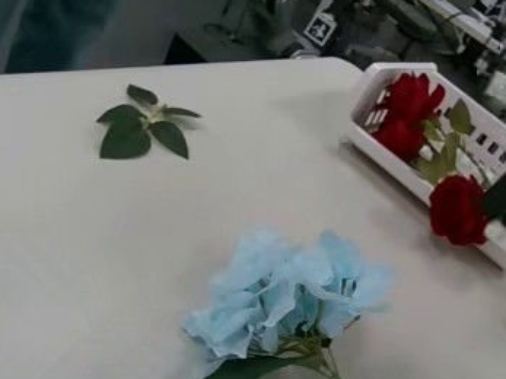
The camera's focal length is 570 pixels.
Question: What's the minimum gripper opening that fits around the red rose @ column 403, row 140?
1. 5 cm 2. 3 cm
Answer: 1.

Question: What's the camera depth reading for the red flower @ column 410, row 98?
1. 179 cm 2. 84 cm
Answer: 2.

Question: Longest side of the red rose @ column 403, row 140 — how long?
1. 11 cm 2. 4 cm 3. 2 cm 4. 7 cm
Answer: 4.

